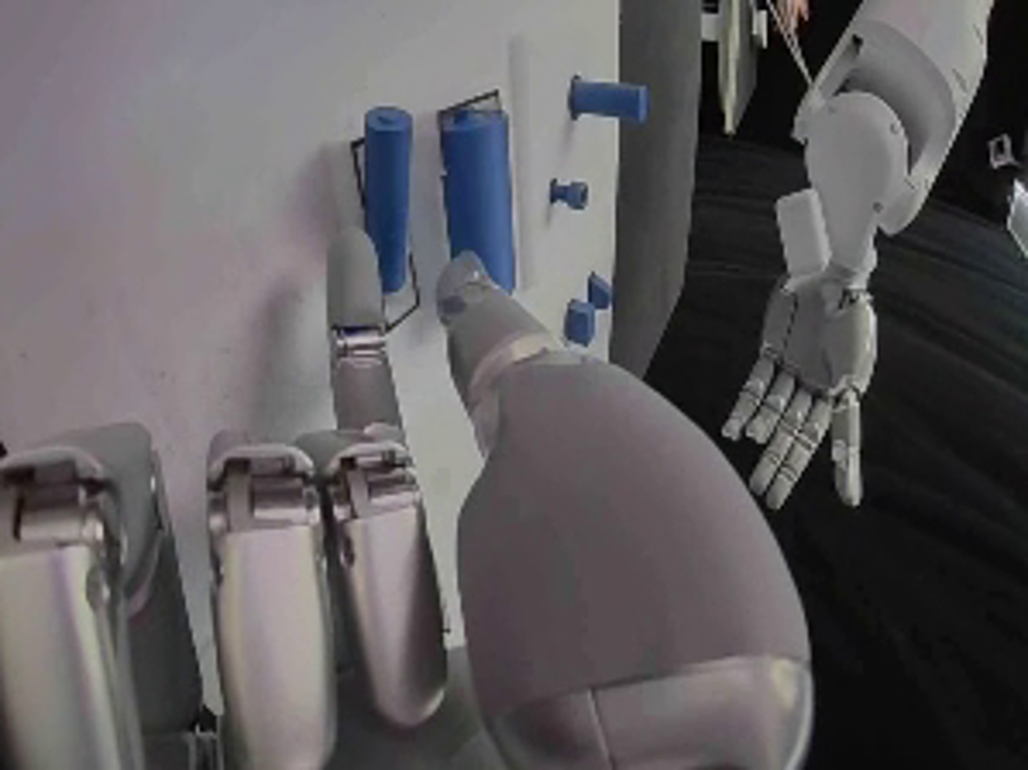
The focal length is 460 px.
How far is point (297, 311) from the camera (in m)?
0.14
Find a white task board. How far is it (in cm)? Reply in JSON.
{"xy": [118, 163], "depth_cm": 9.0}
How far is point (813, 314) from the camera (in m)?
0.32
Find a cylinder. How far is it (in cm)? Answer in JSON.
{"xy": [479, 135], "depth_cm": 15.3}
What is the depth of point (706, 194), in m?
1.81
